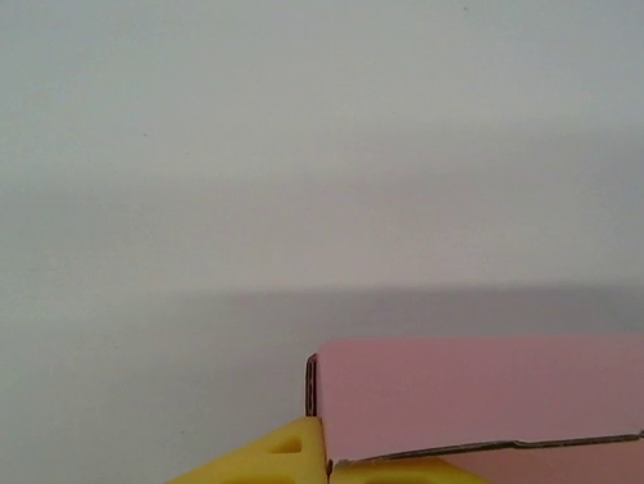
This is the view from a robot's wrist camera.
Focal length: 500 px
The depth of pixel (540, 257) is 23.2 cm.
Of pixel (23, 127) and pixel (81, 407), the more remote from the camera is pixel (23, 127).
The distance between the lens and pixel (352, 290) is 21.5 cm.
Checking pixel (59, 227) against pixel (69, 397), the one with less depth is pixel (69, 397).
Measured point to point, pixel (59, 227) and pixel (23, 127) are 6.5 cm apart.
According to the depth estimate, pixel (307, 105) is 27.2 cm from the camera.
